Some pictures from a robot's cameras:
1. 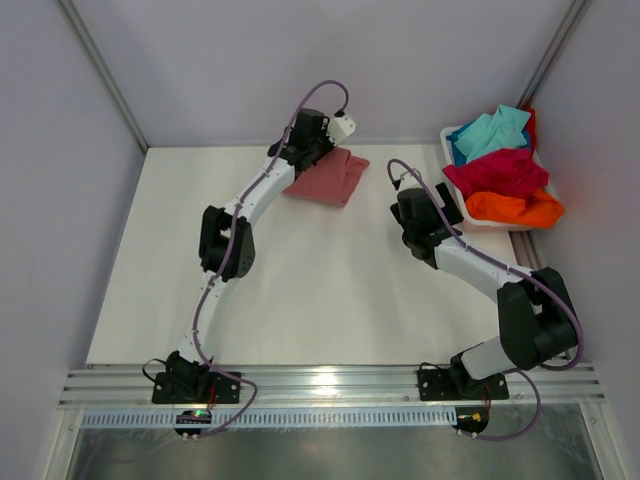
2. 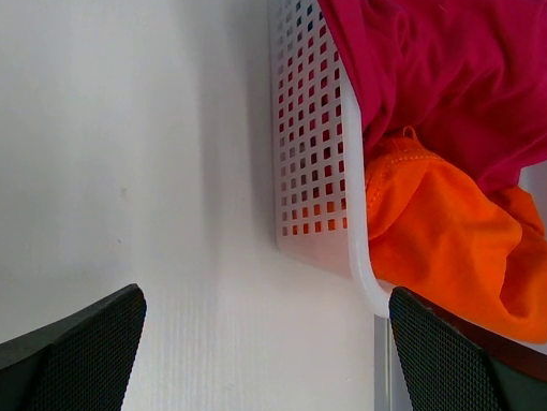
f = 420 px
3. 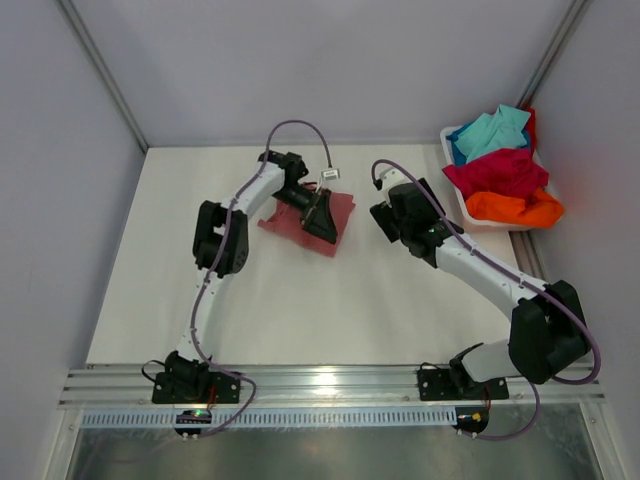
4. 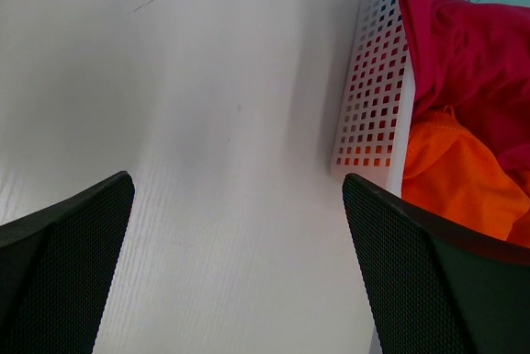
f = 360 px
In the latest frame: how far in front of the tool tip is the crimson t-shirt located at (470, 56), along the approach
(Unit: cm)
In the gripper's forward direction, the gap from the tips to the crimson t-shirt located at (470, 56) measures 14.2 cm.
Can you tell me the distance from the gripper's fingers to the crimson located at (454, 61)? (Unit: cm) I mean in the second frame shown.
From the fingertips, the distance to the crimson located at (454, 61) comes to 17.8 cm.
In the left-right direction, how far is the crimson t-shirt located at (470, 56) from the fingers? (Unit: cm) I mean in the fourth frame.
To line the gripper up with the crimson t-shirt located at (470, 56), it needs to move 17.8 cm right.
